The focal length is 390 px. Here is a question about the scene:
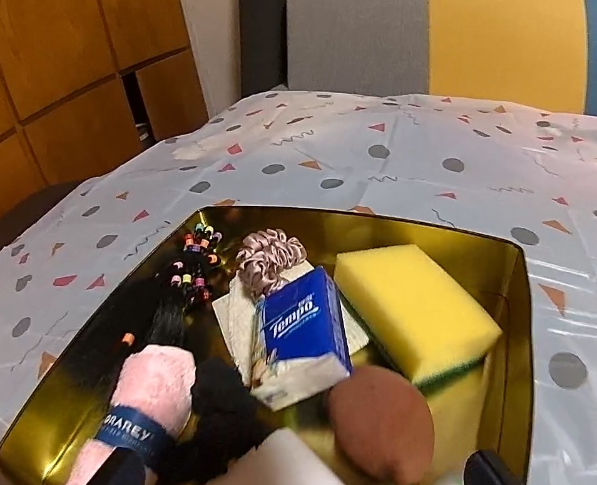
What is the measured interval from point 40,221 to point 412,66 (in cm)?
87.0

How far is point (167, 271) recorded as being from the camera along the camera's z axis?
291 mm

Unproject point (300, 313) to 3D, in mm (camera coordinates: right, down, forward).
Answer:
(1, 39, 209)

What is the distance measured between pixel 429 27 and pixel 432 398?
2.929 ft

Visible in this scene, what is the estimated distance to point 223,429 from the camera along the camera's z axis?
0.609 ft

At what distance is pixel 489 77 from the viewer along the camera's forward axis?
786 mm

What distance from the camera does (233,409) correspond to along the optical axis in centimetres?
18.9

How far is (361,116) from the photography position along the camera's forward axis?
0.61 meters

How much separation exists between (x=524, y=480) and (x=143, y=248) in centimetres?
41.2

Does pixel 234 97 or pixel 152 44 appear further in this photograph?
pixel 234 97

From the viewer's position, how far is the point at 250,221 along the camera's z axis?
1.138 ft

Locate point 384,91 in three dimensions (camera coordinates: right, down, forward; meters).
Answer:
(0.212, -0.397, 0.919)

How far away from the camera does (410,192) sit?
0.43 meters

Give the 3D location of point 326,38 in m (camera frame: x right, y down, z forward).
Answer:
(0.071, -0.556, 0.929)

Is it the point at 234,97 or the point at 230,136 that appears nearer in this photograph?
the point at 230,136

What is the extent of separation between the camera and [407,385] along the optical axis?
6.85 inches

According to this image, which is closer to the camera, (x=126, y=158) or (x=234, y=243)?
(x=234, y=243)

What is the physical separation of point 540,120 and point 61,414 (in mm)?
913

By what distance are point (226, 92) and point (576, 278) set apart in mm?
1427

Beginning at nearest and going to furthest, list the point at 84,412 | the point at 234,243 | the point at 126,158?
the point at 84,412 → the point at 234,243 → the point at 126,158

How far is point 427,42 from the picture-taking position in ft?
2.67

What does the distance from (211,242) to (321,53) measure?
82.0 centimetres

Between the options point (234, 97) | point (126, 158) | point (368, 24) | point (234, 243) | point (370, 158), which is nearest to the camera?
point (234, 243)
